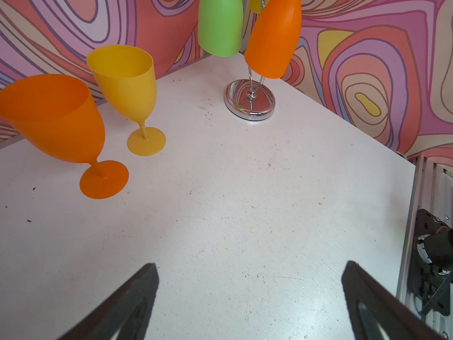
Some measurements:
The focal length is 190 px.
To get to the orange goblet at [46, 104], must the yellow goblet at [119, 64] move right or left in the picture?
Left
If the gripper has to get away from the yellow goblet at [119, 64], which way should it move vertically in the image, down or up?
Down
